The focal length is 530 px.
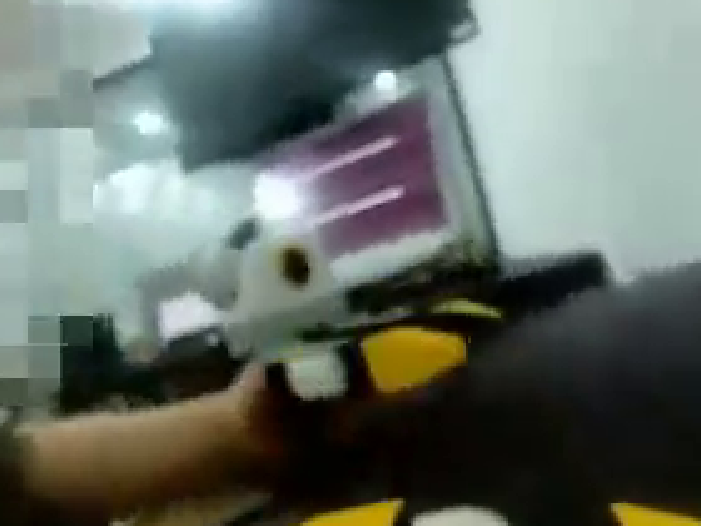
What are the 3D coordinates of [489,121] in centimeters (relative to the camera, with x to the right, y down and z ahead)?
(46.3, -49.2, 174.2)

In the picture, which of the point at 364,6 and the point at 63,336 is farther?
the point at 63,336

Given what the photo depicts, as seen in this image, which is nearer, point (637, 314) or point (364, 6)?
point (637, 314)

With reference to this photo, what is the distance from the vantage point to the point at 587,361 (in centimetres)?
35.8

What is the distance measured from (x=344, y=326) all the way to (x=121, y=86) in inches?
121.41

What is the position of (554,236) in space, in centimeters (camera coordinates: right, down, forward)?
(58.7, -7.8, 145.5)

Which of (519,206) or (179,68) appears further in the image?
(519,206)

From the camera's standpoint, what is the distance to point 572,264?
1251mm

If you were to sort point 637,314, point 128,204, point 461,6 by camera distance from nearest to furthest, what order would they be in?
point 637,314 < point 461,6 < point 128,204

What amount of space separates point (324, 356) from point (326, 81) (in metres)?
0.59

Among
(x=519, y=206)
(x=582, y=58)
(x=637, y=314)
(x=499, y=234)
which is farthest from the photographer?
(x=499, y=234)

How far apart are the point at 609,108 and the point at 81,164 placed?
282.8 cm

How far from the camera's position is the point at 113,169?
110.81 inches

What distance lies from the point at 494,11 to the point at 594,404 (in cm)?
143.6

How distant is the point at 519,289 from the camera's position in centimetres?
126.5

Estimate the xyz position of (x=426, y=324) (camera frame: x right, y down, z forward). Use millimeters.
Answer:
(40, 33, 280)

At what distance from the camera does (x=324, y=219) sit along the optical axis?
2.753ft

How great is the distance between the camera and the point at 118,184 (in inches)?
110.40

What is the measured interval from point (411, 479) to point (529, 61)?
4.216 feet

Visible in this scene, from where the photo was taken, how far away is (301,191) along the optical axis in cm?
87.2

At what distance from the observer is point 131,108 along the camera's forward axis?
112.25 inches

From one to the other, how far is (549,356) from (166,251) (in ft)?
8.60

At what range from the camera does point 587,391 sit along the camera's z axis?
11.55 inches
